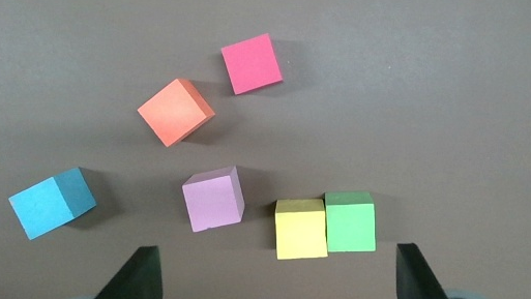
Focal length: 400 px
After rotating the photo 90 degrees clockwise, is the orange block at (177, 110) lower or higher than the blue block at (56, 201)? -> Lower
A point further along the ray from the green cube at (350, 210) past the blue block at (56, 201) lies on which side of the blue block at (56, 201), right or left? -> Left
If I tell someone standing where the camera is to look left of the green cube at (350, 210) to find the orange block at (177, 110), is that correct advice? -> Yes
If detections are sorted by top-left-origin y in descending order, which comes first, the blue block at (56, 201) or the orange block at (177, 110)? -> The blue block
